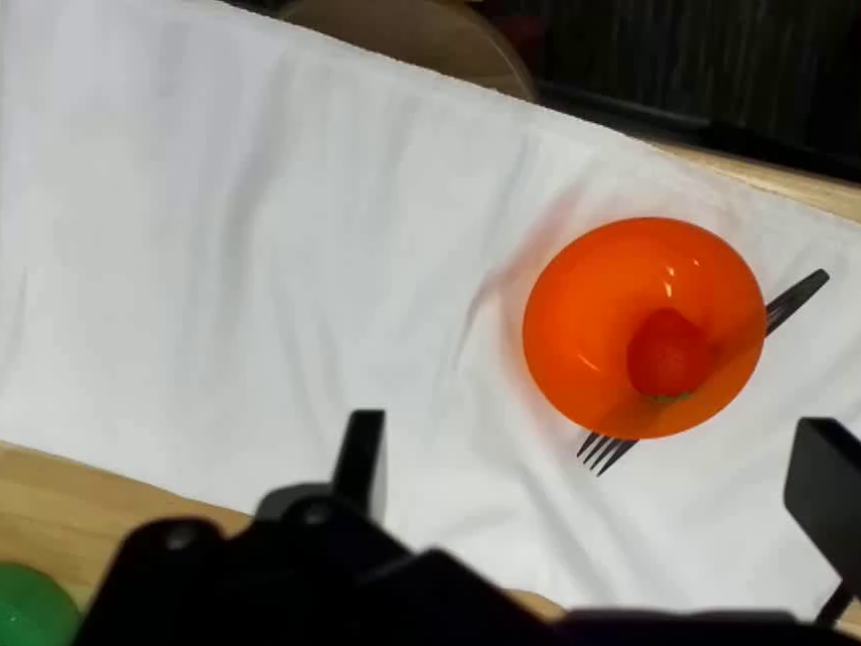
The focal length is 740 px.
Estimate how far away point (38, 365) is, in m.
0.474
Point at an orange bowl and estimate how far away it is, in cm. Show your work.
Location: (641, 265)
Endpoints: (523, 328), (764, 328)
Span in pixels = 764 − 523 = 241 px
Actual span ≈ 12.1 cm
Distance from the camera = focal length × actual span ÷ span in pixels = 740 × 12.1 ÷ 241 = 37.2 cm
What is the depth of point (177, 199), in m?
0.420
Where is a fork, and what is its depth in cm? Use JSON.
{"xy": [597, 441], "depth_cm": 44.7}
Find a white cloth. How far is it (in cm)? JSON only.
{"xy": [279, 213], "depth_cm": 41.6}
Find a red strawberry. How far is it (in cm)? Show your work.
Location: (669, 351)
Endpoints: (641, 393), (694, 324)
Span in pixels = √((694 − 641)² + (393 − 324)²) = 87 px
Actual span ≈ 4.5 cm
Distance from the camera = focal length × actual span ÷ span in pixels = 740 × 4.5 ÷ 87 = 38.3 cm
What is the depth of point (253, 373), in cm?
45.7
